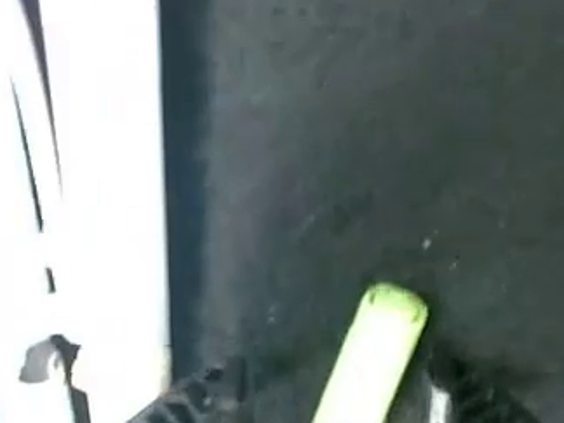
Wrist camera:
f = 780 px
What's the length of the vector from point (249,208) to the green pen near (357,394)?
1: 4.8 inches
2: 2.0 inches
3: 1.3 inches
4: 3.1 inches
3
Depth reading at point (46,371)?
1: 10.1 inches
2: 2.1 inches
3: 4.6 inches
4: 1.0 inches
3
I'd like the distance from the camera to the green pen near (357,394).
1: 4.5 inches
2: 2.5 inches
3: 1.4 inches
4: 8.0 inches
1
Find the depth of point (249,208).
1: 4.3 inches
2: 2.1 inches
1
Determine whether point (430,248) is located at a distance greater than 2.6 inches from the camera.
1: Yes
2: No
1
